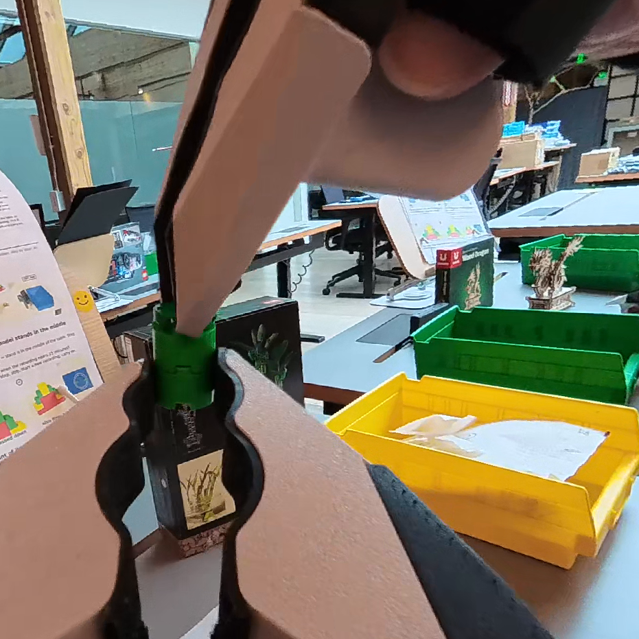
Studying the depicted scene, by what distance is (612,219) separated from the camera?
2065 millimetres

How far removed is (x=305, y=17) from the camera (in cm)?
9.4

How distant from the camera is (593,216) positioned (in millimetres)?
2149

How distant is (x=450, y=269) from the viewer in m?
1.359

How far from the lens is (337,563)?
76 mm

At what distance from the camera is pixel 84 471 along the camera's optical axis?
0.275 ft

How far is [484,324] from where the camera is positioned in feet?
3.684

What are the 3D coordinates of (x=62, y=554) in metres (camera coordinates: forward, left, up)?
(0.068, 0.036, -0.033)

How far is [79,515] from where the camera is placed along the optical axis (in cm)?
7.5

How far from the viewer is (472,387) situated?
2.658 ft
